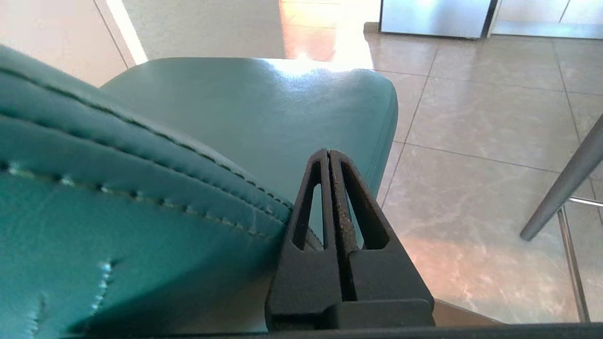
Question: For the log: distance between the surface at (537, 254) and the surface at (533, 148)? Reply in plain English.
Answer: That's roughly 0.506 metres.

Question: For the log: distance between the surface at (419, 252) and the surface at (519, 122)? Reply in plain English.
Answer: That's roughly 0.838 metres.

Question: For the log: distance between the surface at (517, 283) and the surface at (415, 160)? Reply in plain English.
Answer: That's roughly 0.514 metres.

